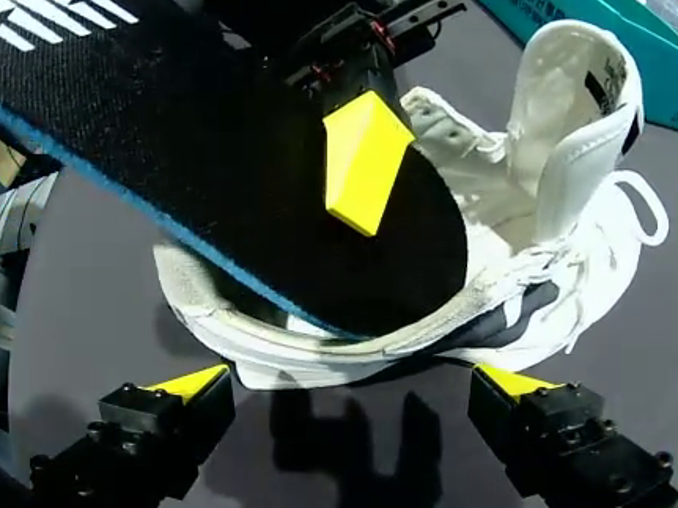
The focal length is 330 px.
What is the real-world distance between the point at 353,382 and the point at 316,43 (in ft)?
0.595

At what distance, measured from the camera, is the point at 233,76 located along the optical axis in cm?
8.1

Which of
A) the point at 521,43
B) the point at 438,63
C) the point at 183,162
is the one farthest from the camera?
the point at 521,43

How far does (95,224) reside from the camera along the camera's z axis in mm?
243

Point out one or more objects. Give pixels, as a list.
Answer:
- raised white tongue (581, 93)
- blue underside (101, 175)

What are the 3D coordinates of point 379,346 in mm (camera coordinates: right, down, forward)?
(14, 32, 110)

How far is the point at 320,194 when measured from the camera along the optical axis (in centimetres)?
9.6

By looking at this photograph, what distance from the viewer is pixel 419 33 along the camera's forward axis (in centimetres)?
12.7

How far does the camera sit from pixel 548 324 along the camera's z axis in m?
0.151

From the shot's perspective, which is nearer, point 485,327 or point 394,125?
point 394,125

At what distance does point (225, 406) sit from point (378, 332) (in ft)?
0.193

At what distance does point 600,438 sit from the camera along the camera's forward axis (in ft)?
0.171

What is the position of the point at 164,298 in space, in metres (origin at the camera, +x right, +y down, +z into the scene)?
(-0.123, 0.031, 0.211)

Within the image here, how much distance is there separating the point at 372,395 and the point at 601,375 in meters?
0.168

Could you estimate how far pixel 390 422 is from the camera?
173 mm

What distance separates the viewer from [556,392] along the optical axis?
73mm

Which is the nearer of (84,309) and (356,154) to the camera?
(356,154)

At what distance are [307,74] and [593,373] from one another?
259 mm
